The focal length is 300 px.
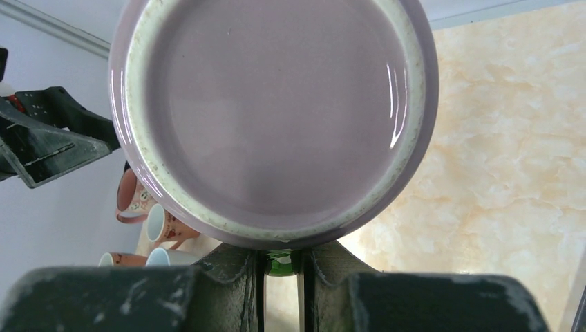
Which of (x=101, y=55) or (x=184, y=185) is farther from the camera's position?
(x=101, y=55)

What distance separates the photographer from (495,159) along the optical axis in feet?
0.969

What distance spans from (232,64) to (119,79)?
27 millimetres

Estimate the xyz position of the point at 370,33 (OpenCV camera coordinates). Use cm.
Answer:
(1.8, -3.1, 6.9)

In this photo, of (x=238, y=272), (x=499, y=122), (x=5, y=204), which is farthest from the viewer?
(x=5, y=204)

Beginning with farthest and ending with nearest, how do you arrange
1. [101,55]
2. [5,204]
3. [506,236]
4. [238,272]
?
1. [101,55]
2. [5,204]
3. [506,236]
4. [238,272]

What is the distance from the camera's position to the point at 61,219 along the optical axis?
0.673 m

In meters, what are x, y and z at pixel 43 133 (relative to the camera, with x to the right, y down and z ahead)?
(-0.253, -0.035, 0.299)

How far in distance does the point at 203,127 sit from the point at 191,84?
0.010 metres

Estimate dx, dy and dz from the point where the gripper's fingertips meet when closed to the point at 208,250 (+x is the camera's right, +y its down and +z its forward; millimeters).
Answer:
(-156, 134, 412)

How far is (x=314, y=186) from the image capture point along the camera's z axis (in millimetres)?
77

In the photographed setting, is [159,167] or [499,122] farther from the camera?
[499,122]

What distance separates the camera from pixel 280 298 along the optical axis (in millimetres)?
429

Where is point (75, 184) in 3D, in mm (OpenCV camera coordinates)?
(-506, 38, 688)

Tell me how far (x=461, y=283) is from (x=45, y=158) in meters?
0.394

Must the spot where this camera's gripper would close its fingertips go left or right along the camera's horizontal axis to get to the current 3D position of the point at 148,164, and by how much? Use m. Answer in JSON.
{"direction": "left", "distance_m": 0.031}

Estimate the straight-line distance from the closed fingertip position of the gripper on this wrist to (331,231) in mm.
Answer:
71

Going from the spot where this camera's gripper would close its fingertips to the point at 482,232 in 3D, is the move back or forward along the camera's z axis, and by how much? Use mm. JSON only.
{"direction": "forward", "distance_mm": 140}

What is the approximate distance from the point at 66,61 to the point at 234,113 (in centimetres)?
79.3

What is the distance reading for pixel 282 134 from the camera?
0.074m

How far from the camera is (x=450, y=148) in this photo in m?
0.325

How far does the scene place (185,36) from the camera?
0.068 m

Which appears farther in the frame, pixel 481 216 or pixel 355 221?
pixel 481 216

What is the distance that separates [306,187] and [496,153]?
0.297 metres

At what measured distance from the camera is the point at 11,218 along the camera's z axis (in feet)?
2.003

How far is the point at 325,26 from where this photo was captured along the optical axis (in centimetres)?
6.9

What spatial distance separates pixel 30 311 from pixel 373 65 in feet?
0.239
